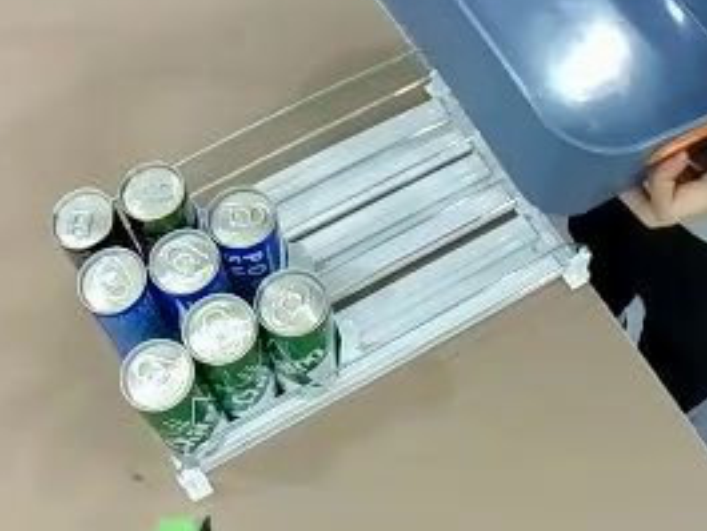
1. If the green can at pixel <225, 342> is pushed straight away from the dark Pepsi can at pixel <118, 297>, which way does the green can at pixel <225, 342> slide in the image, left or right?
right
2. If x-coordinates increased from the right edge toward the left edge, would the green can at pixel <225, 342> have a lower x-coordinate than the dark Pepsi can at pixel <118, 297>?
yes
